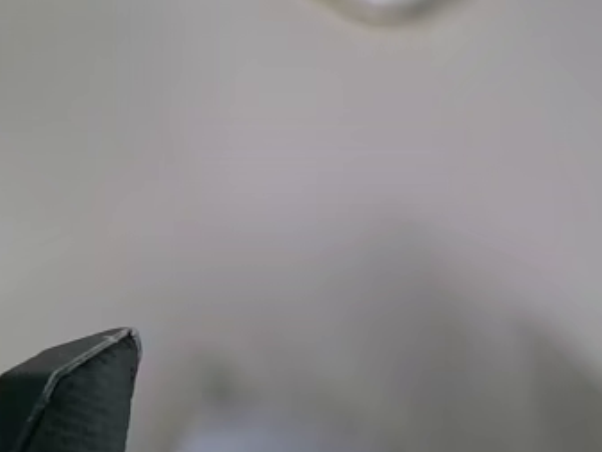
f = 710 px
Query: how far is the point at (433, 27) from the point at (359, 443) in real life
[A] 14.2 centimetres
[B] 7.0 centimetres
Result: [A]
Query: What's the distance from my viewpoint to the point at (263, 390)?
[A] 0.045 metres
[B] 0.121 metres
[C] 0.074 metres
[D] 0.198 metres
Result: [B]
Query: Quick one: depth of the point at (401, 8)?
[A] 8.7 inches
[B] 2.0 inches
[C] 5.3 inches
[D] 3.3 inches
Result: [A]
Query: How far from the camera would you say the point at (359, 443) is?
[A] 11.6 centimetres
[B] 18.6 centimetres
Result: [A]
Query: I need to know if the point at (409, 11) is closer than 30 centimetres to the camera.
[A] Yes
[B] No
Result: [A]
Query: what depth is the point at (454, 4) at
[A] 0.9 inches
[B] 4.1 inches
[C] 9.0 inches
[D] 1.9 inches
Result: [C]
